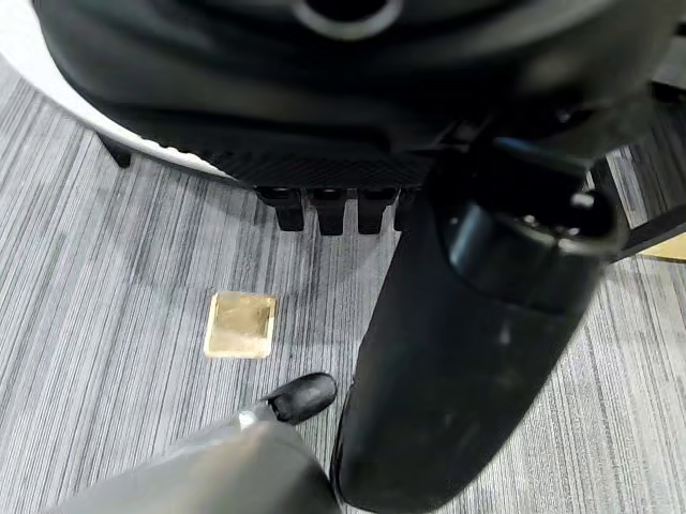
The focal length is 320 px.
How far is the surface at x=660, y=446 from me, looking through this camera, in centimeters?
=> Approx. 64.8 centimeters.
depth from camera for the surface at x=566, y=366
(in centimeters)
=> Approx. 67.8 centimeters.
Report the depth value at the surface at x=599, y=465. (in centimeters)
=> Approx. 61.7 centimeters.
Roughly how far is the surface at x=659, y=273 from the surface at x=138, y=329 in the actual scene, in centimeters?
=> Approx. 117.3 centimeters.
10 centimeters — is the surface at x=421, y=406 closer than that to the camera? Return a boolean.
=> True
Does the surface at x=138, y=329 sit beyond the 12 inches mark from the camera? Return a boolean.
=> True
